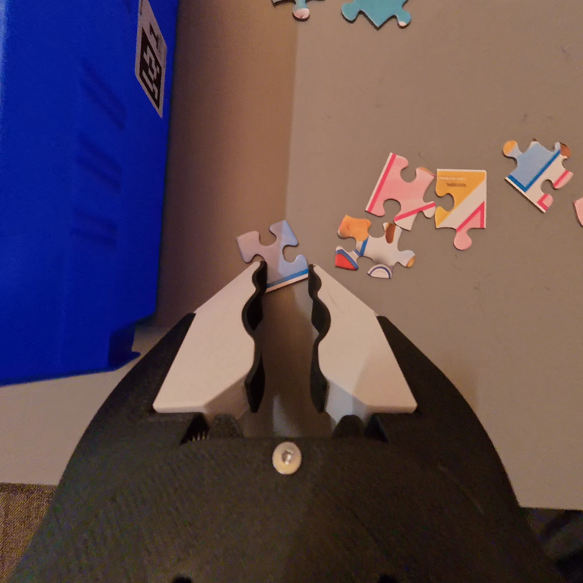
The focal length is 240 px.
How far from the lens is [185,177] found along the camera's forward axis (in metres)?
0.152

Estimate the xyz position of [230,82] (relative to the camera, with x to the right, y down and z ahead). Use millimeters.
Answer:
(-38, -131, 153)

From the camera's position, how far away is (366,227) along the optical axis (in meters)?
0.159

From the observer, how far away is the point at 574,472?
0.168 m

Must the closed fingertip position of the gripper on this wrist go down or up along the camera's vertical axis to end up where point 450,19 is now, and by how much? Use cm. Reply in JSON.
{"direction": "up", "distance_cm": 16.3}

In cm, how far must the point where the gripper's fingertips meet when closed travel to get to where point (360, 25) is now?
16.2

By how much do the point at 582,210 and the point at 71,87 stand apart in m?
0.278

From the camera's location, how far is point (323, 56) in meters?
0.156

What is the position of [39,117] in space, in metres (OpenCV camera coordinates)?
(-0.063, -0.043, 0.061)

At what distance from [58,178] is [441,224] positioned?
189 mm

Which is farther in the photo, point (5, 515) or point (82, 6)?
point (5, 515)

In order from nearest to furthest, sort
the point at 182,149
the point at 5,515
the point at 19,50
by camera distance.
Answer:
1. the point at 19,50
2. the point at 182,149
3. the point at 5,515

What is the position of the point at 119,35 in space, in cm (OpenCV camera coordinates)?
(-6.6, -9.9, 9.4)

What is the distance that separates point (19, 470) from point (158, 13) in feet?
0.884

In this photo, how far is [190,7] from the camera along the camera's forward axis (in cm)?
15.1

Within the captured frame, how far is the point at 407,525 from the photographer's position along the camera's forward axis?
0.042m

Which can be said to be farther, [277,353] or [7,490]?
[7,490]

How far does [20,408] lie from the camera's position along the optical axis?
5.81 inches

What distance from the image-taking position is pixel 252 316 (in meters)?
0.101

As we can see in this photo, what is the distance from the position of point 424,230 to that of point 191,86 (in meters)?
0.173

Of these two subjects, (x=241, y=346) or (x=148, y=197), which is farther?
(x=148, y=197)

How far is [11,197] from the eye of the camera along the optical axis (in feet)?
0.182

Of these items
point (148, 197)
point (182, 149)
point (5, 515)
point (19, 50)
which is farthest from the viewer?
point (5, 515)

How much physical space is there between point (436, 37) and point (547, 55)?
0.076 m

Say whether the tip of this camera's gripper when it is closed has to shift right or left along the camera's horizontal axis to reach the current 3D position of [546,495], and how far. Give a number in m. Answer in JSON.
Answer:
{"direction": "right", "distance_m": 0.175}

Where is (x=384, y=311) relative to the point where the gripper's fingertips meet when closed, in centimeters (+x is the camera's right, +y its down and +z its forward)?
(6.1, 2.7, 0.8)

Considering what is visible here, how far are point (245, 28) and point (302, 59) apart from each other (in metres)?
0.040
